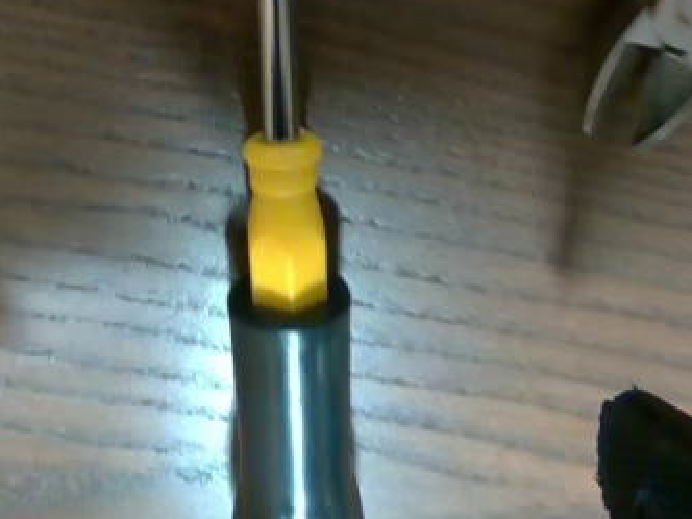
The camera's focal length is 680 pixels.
Toward which side of the frame must the screwdriver at pixel (282, 213) be moved to get to the pliers at pixel (684, 26)? Say left or right. right
To get the screwdriver at pixel (282, 213) onto the pliers at pixel (684, 26), is the required image direction down or up? up
